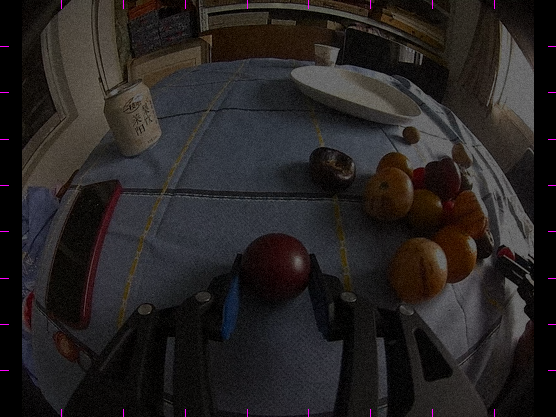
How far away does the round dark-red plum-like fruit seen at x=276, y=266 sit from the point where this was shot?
94 mm
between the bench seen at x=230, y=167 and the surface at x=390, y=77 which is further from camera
The surface at x=390, y=77
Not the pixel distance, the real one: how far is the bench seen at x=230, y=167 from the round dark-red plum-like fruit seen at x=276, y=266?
123 mm
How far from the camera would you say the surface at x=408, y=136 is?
228 mm
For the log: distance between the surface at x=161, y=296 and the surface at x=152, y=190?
106 mm
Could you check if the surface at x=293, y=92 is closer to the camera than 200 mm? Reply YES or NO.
NO
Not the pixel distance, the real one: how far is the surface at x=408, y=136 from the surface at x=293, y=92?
214 mm
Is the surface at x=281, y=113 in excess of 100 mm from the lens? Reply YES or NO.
YES
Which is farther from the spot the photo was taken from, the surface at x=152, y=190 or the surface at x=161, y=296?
The surface at x=152, y=190
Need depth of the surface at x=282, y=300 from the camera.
98 mm
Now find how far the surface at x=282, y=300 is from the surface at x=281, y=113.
245 mm
